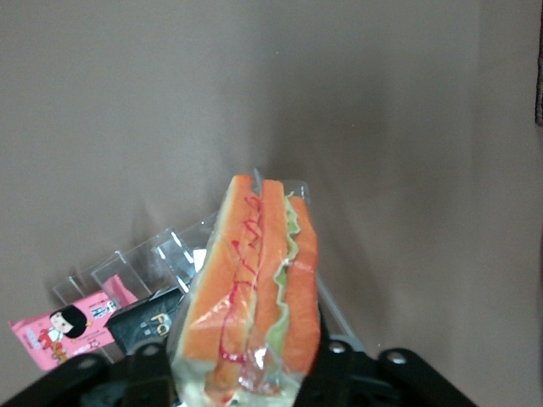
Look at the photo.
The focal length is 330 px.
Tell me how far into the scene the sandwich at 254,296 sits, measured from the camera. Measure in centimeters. ~12.0 cm
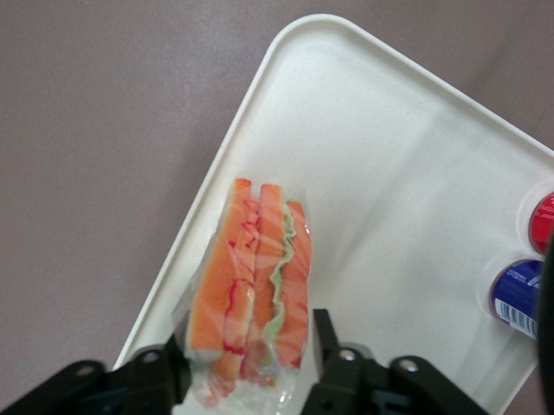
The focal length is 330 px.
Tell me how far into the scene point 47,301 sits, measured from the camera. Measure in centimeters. ~20.7 cm
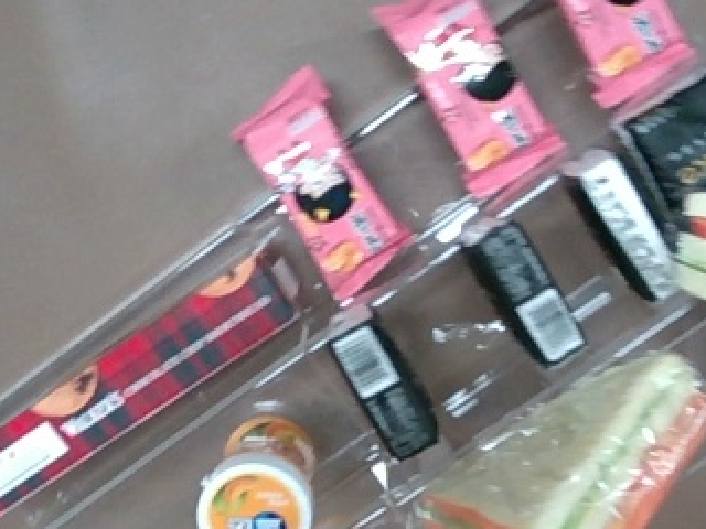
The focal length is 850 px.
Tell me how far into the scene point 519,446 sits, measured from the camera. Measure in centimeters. ~37.8 cm
